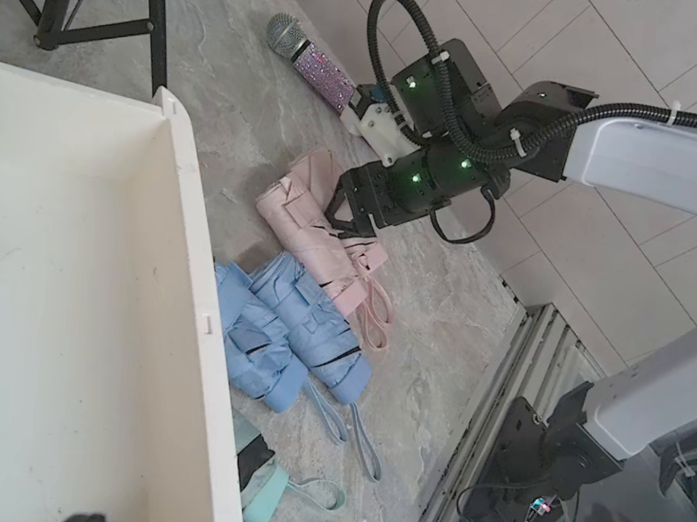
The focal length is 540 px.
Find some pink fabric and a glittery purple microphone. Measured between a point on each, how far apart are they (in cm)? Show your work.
Pink fabric: at (342, 262), depth ≈ 62.0 cm
Glittery purple microphone: at (287, 40), depth ≈ 72.7 cm
Difference in the image plane ≈ 28.2 cm
Depth difference = 72.7 − 62.0 = 10.7 cm
Straight-line distance = √(difference in the image plane² + depth difference²) = √(28.2² + 10.7²) = 30.2 cm
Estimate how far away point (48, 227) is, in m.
0.295
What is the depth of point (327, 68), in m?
0.749
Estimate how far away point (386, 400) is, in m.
0.597
